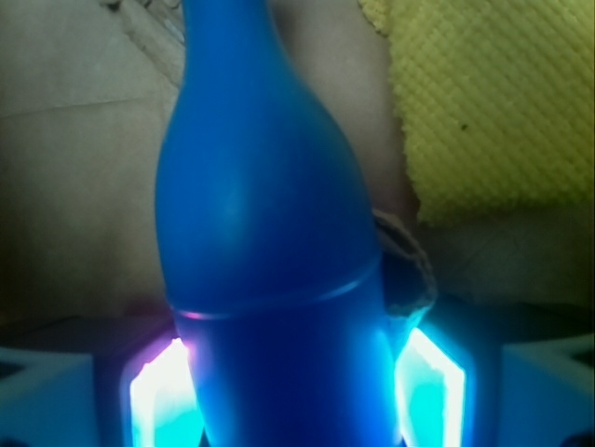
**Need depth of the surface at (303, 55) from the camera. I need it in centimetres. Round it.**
approx. 8 cm

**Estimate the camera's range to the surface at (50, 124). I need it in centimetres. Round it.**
approx. 8 cm

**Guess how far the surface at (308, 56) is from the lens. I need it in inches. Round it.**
approx. 3 in

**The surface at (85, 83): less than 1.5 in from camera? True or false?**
false

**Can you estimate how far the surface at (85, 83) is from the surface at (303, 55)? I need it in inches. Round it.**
approx. 2 in

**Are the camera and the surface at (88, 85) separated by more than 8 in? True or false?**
false

